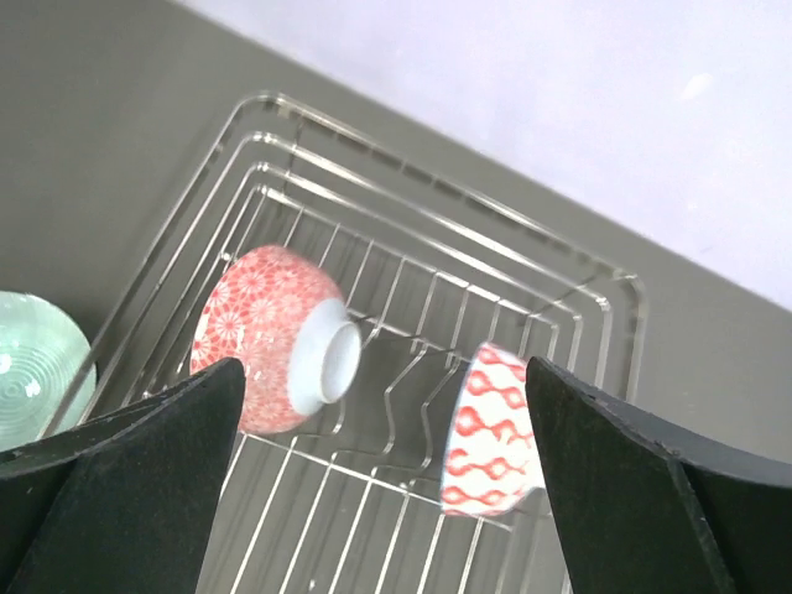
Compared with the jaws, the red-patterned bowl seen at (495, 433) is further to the right in the image.
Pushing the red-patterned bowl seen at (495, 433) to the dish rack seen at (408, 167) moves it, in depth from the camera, farther
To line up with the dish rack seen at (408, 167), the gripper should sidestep right.
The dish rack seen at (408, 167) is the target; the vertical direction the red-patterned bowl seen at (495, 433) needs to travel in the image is up.
